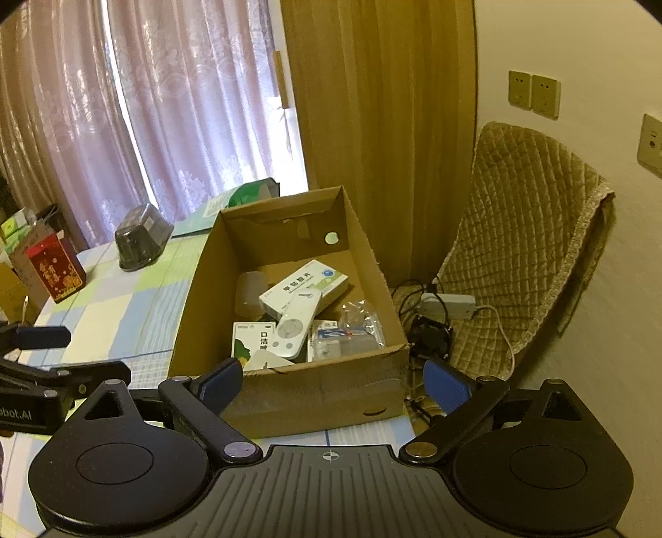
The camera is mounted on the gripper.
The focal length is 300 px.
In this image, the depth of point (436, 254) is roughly 101.3 cm.
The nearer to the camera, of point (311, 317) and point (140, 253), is point (311, 317).
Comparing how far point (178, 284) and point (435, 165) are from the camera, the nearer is point (178, 284).
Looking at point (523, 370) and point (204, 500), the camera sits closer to point (204, 500).
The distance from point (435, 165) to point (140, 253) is 79.9 cm.
